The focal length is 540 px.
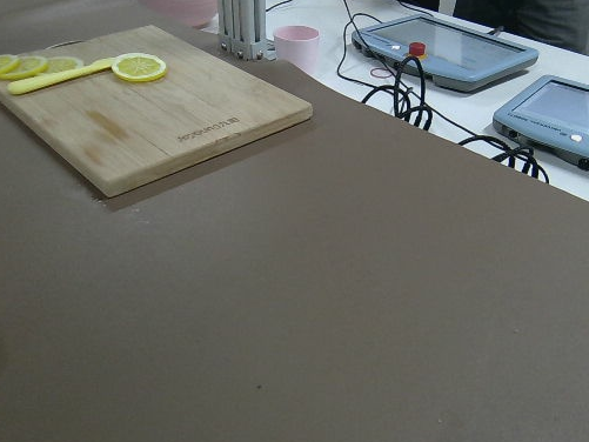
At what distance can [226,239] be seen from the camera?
0.431 metres

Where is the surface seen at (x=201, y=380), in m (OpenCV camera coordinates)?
(-0.055, 0.095, 0.325)

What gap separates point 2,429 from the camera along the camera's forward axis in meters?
0.299

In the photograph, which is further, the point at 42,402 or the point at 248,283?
the point at 248,283

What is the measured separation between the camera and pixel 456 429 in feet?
0.973

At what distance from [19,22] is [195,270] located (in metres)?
0.631

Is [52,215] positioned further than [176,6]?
No

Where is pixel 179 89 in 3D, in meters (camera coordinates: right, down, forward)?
(-0.126, -0.144, 0.612)

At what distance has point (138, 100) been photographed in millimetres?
588

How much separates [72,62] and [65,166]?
19.8 centimetres

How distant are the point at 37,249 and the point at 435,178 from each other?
0.343m

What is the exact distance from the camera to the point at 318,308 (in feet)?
1.219

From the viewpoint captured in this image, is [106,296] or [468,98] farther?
[468,98]

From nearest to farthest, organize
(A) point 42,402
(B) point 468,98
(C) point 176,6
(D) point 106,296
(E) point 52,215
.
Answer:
(A) point 42,402
(D) point 106,296
(E) point 52,215
(B) point 468,98
(C) point 176,6

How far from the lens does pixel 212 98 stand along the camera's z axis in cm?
59.7

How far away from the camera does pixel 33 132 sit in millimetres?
566

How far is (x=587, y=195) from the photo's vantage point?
66.4 cm

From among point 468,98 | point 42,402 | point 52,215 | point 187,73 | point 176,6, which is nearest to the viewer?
point 42,402

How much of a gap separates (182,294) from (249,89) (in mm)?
306

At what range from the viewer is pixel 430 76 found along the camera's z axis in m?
0.952

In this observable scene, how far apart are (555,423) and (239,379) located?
0.186 m

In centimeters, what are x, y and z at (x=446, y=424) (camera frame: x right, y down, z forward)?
(8.6, 11.5, 29.9)

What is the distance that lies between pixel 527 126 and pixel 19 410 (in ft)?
2.278
